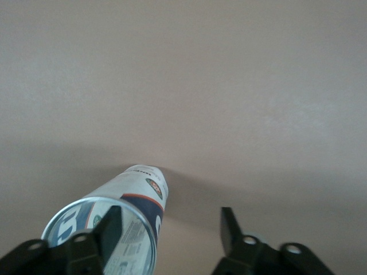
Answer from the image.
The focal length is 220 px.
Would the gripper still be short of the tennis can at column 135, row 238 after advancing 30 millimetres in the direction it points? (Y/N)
N
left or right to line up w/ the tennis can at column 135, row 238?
left
